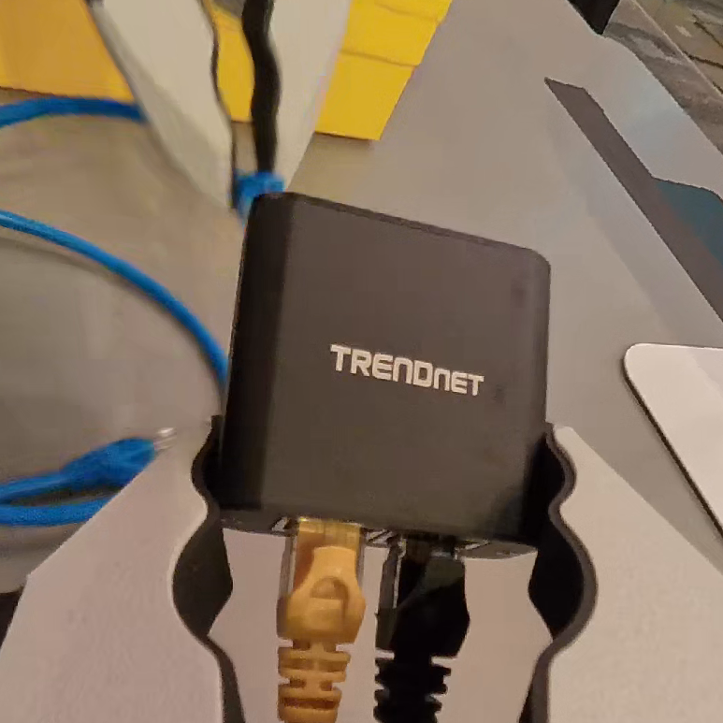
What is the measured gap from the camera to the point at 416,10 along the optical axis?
0.437 meters

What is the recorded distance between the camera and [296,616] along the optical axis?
10.3cm

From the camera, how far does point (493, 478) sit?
11.5 centimetres

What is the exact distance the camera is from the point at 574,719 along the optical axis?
0.069 m

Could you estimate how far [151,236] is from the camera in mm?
363

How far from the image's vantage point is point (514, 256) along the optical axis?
13.1 cm

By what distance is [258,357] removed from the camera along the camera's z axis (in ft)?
0.375

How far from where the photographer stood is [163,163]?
407mm
